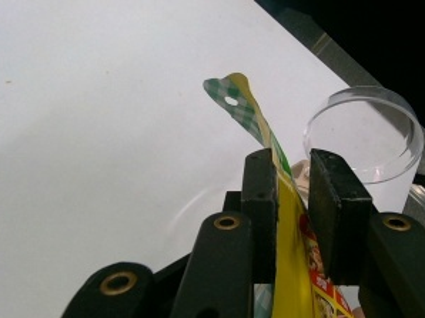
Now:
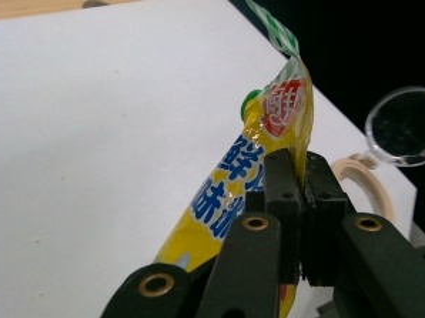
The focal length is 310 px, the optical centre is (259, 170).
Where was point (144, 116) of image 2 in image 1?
[47, 135]
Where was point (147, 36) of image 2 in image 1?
[52, 16]
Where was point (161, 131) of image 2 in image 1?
[70, 151]
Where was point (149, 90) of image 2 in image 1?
[54, 97]
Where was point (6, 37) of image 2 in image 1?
out of view
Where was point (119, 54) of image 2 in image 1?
[11, 54]
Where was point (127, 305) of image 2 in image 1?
on the gripper
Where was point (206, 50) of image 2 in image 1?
[137, 18]
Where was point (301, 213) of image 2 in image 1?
on the gripper
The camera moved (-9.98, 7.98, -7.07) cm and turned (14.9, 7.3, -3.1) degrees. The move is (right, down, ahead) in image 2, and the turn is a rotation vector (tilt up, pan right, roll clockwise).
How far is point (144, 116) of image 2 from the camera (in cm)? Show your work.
Match in image 1: (47, 135)
Lens distortion: small
Without the rotation = (47, 135) rotated by (-14.9, -7.3, 3.1) degrees = (-17, 203)
Shift in x = -17 - 144 = -161 px
Pixels from centre = -17 - 259 = -276 px
Depth = (focal length * move right - pixels from centre * move ahead) / shift = (310 * (-9.98) - (-276) * (-7.07)) / (-161) = (-3093.8 - 1951.32) / (-161) = -5045.12 / (-161) = 31.3 cm
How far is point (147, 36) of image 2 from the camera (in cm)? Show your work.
Match in image 1: (52, 16)
Lens distortion: small
Without the rotation = (52, 16) rotated by (-14.9, -7.3, 3.1) degrees = (21, 86)
Shift in x = 21 - 147 = -126 px
Pixels from centre = 21 - 259 = -238 px
Depth = (focal length * move right - pixels from centre * move ahead) / shift = (310 * (-9.98) - (-238) * (-7.07)) / (-126) = (-3093.8 - 1682.66) / (-126) = -4776.46 / (-126) = 37.9 cm
